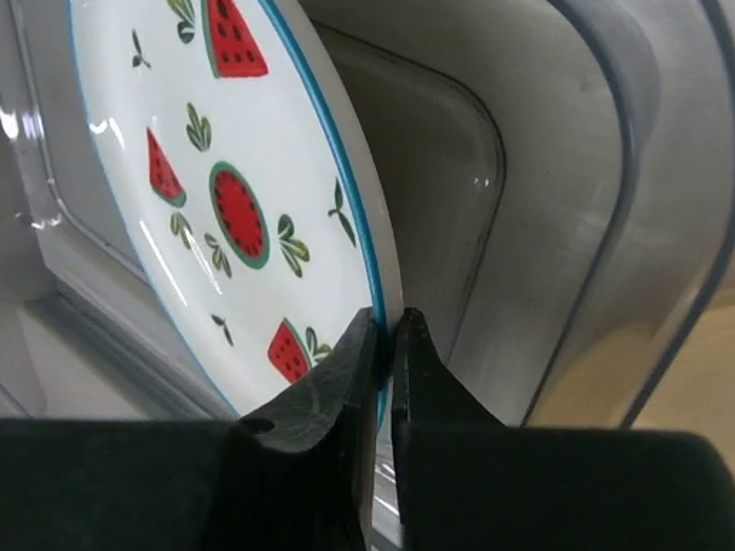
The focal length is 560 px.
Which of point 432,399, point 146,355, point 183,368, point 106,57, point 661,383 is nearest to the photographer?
point 432,399

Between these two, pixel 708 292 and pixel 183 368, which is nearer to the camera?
pixel 708 292

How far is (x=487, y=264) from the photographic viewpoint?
193mm

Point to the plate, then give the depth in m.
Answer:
(214, 185), 0.219 m

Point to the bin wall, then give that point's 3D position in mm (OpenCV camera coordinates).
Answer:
(627, 127), at (70, -40, 144)

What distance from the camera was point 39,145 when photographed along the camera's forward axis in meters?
0.382

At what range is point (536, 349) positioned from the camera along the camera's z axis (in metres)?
0.196

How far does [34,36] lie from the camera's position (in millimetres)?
324

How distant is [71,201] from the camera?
0.387 meters

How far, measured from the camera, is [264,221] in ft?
0.660

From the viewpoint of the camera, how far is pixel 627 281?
16.3 centimetres

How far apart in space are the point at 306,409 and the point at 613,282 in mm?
120

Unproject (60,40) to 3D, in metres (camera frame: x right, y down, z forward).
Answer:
(-0.166, -0.127, 0.308)

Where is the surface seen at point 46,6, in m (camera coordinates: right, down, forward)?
(-0.170, -0.143, 0.303)

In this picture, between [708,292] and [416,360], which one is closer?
[416,360]

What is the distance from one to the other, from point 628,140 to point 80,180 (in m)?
0.335

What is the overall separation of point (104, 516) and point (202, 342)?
0.814 feet

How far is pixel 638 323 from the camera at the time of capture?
16.7cm

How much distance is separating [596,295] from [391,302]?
0.077 m
